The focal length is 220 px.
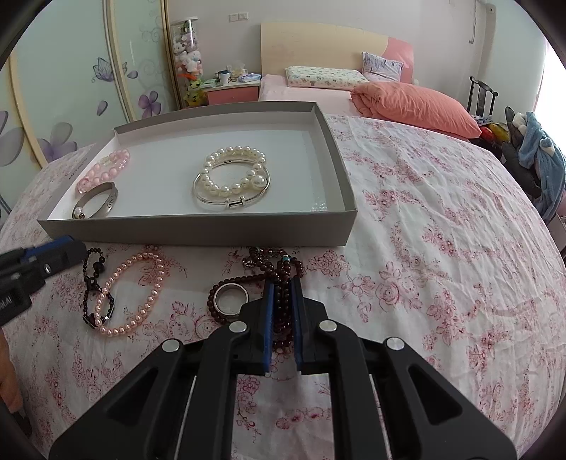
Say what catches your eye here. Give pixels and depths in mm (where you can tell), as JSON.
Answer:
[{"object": "pale pink pearl necklace", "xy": [131, 297]}, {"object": "silver ring", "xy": [230, 301]}, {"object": "thin silver bangle", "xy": [230, 202]}, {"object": "floral bedspread", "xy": [425, 219], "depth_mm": 165}]

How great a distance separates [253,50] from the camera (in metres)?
1.47

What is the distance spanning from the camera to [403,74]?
1.48 m

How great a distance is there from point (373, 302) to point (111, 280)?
184 millimetres

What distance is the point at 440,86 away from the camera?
62.94 inches

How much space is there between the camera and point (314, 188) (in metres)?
0.19

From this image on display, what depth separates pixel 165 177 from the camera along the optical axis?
0.20 metres

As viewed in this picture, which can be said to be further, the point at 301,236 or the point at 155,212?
the point at 155,212

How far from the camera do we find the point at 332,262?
0.462ft

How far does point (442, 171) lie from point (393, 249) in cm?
17.0

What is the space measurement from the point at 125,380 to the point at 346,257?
13.9 cm

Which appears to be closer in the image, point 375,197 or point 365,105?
point 375,197

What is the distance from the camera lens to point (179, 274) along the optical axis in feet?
0.44

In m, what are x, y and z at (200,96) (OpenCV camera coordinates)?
(-0.744, -1.203, 1.604)

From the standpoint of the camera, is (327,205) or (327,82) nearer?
(327,205)

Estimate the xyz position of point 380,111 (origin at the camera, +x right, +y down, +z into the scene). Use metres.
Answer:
(0.467, -0.559, 0.853)

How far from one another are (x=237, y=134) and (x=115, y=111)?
1402mm

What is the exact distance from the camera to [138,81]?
1.07 meters
